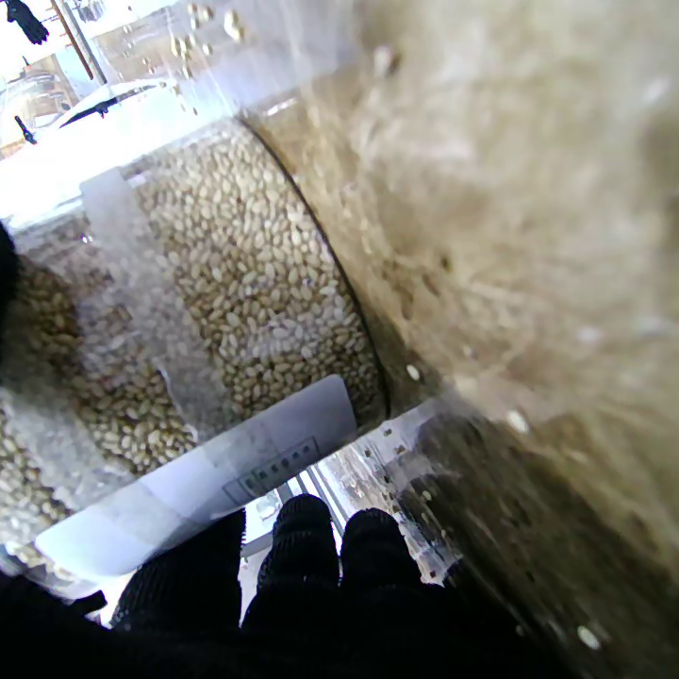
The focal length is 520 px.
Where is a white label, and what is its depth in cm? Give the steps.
Position in the image: (159, 510)
Opposite edges: (61, 565), (351, 406)
Size in pixels = sqrt((351 - 61)**2 + (565 - 406)**2) = 331 px
Real size ~ 5.8 cm
Depth = focal length * real size / size in pixels = 520 * 5.8 / 331 = 9.1 cm
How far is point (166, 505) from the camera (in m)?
0.088
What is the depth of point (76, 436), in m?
0.079
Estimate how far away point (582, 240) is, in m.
0.037
